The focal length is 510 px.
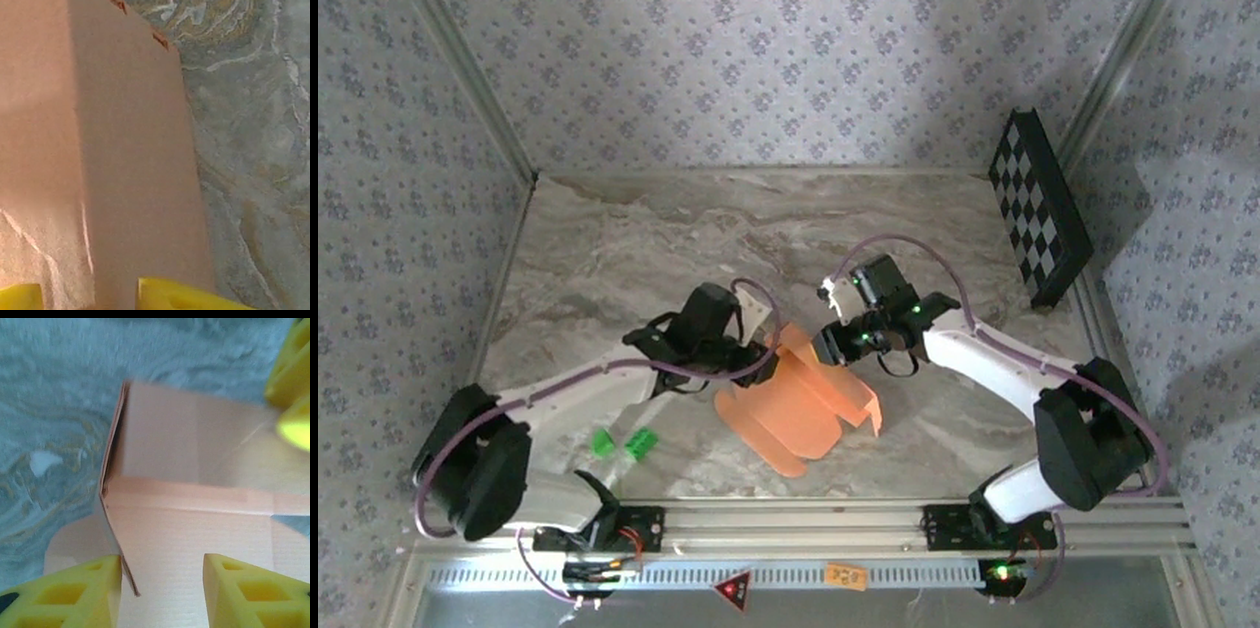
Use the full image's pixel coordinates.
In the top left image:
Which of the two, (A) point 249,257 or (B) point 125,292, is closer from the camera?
(B) point 125,292

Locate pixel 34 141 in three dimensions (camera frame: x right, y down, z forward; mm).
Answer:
(-24, -3, 98)

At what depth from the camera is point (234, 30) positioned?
0.618 feet

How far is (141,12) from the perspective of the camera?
19.8 centimetres

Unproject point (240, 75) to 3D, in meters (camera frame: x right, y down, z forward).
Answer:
(0.031, -0.029, 0.188)

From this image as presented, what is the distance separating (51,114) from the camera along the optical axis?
9.7 centimetres

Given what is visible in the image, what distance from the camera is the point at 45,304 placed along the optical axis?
3.78 inches

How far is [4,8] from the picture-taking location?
10.1cm

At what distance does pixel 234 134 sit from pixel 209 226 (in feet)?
0.11

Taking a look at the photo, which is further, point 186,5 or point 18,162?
point 186,5

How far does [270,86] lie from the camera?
0.18 m

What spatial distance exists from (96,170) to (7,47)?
3.1cm

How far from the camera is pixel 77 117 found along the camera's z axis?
0.313 feet

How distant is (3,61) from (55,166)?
0.98 inches

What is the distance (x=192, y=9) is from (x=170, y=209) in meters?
0.09

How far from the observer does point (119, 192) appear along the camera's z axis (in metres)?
0.11

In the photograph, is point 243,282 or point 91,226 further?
point 243,282
